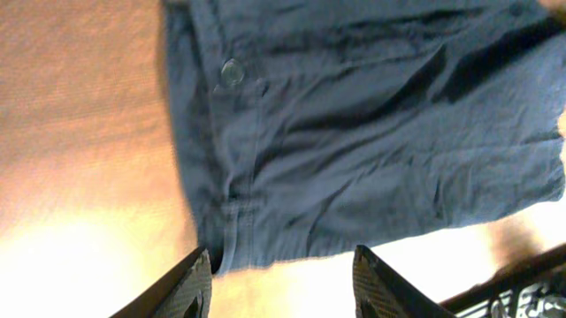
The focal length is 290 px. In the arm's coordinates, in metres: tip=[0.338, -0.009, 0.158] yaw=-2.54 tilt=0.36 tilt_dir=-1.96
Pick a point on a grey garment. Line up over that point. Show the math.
Grey garment: at (366, 109)
Going straight down, the gripper lands at: (225, 151)
Gap right in the image ~ 0.137 m
Gap up in the image ~ 0.033 m
Image right, in the arm's axes = (cos(yaw), sin(yaw)) = (cos(-2.54), sin(-2.54)) = (-0.824, -0.566)
Image up, in the arm's axes = (-sin(yaw), cos(yaw)) = (0.566, -0.824)
Move = gap right * image right + gap up * image up = 0.137 * (-0.824, -0.566) + 0.033 * (0.566, -0.824) = (-0.094, -0.105) m
New position = tip + move = (0.338, -0.009) + (-0.094, -0.105) = (0.244, -0.114) m
Length of the move = sqrt((-0.094)**2 + (-0.105)**2) = 0.141 m
Lined up before moving (within 0.02 m)? 0.141 >= 0.02, so no
